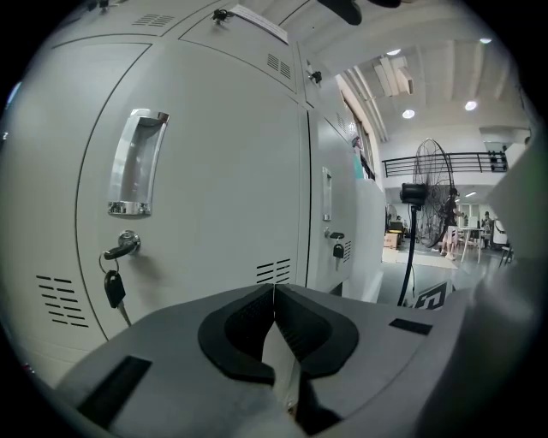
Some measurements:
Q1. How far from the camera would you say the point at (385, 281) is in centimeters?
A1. 146

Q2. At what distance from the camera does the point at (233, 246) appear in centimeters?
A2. 15

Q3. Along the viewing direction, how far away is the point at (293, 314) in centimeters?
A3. 8

